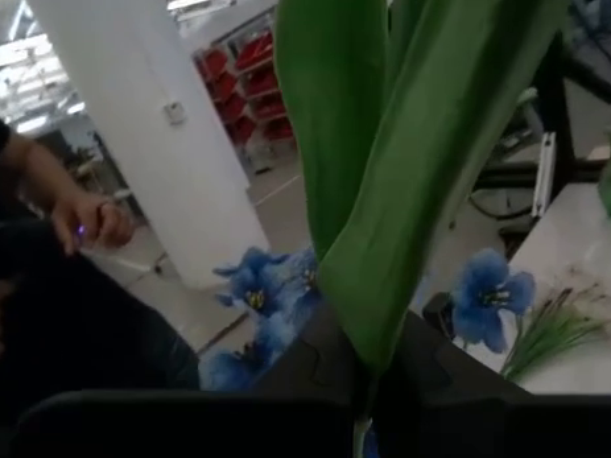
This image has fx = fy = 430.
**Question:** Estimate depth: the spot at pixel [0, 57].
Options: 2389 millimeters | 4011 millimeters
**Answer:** 4011 millimeters

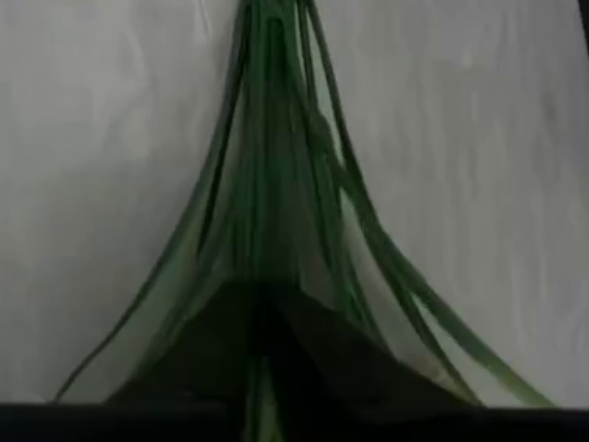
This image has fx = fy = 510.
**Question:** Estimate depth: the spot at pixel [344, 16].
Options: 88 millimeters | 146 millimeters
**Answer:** 146 millimeters

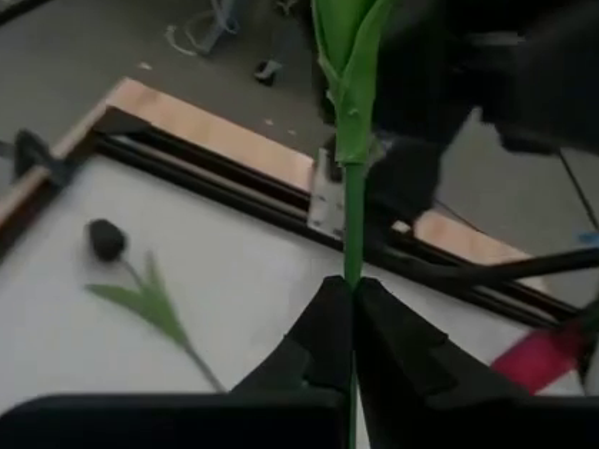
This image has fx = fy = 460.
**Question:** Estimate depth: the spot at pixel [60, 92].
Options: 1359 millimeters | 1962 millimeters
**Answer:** 1962 millimeters

